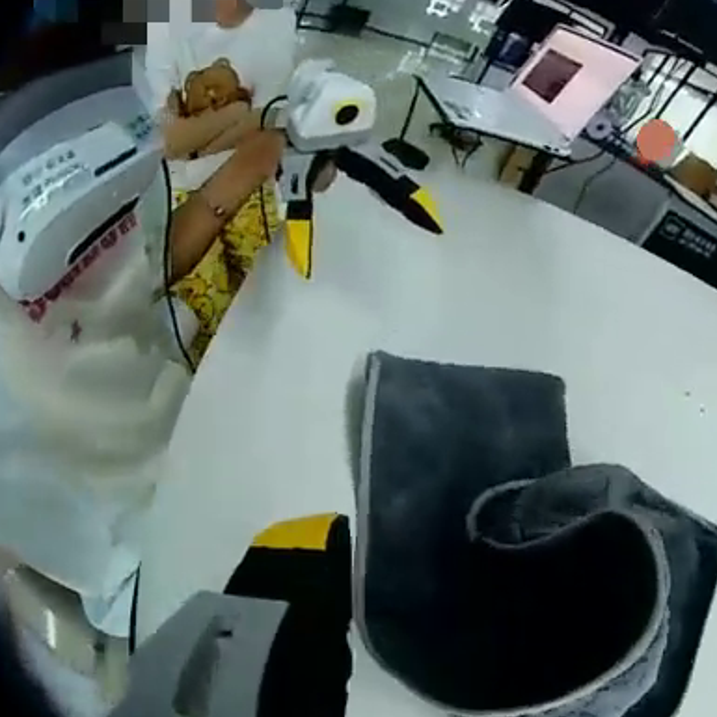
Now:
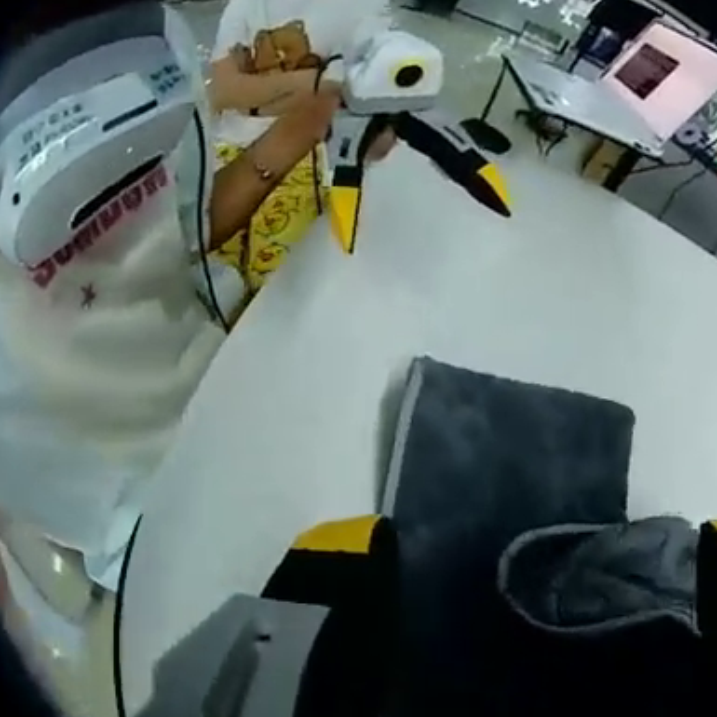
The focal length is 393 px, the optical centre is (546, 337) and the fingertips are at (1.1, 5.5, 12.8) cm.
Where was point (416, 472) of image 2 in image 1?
[385, 449]
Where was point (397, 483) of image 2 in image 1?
[370, 461]
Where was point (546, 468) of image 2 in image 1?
[496, 435]
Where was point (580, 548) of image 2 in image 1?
[532, 487]
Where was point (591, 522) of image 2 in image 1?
[542, 475]
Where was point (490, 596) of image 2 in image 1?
[463, 545]
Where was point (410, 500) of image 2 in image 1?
[383, 473]
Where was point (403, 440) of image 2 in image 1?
[370, 422]
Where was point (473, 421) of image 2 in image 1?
[429, 401]
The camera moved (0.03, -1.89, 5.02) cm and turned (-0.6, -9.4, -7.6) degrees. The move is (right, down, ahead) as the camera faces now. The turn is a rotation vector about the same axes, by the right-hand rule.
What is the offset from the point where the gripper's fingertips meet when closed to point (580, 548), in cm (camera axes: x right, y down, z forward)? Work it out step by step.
Match in image 1: (532, 487)
Lens distortion: too large to triangulate
Depth by eye ≈ 21.4 cm
Right of the camera ≈ 2.0 cm
Down from the camera ≈ 12.8 cm
Offset = (right, down, depth) - fingertips = (2.0, 12.8, 21.4) - (1.1, 5.5, 12.8) = (0.9, 7.3, 8.6) cm
Between the fingers? no
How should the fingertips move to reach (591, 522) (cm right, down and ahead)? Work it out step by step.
Match in image 1: (542, 475)
Lens distortion: too large to triangulate
Depth by eye ≈ 27.1 cm
Right of the camera ≈ 3.4 cm
Down from the camera ≈ 13.9 cm
Offset = (right, down, depth) - fingertips = (3.4, 13.9, 27.1) - (1.1, 5.5, 12.8) = (2.3, 8.4, 14.3) cm
Between the fingers? no
